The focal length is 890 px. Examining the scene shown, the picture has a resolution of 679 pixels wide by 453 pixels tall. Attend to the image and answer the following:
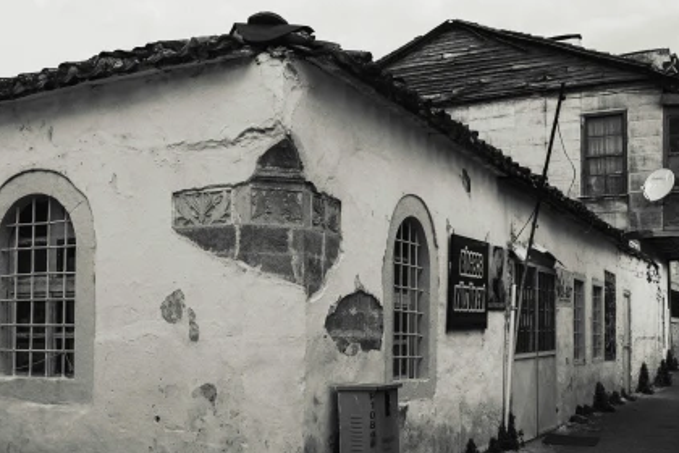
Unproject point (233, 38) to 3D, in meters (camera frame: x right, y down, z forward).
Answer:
(-0.73, -1.30, 6.13)

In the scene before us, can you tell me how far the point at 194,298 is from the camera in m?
6.39

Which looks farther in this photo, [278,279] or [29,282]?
[29,282]

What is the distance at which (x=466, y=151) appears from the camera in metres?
9.67

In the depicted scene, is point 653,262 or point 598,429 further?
point 653,262

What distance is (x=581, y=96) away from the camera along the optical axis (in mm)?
22204

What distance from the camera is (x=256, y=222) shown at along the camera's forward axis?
6290mm

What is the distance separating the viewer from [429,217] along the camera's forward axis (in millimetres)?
8840

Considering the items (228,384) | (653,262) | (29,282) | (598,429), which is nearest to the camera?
(228,384)

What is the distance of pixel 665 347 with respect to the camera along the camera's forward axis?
25.5 meters

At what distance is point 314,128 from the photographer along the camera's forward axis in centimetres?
664

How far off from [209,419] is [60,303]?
1890 mm

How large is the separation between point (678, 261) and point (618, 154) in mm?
7772

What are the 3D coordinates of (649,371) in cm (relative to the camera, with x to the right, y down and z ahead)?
(757, 356, 2255)

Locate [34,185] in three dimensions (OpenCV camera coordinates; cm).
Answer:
(-252, -34, 719)

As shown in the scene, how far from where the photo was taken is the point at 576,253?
15.2 meters

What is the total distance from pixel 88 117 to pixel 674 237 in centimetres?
1707

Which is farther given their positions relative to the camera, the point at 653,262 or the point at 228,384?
the point at 653,262

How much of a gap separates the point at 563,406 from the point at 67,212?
376 inches

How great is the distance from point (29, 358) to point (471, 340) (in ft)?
15.9

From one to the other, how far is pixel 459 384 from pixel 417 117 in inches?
123

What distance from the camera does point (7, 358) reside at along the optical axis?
24.5ft

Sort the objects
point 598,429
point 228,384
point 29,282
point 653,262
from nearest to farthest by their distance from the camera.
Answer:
point 228,384
point 29,282
point 598,429
point 653,262
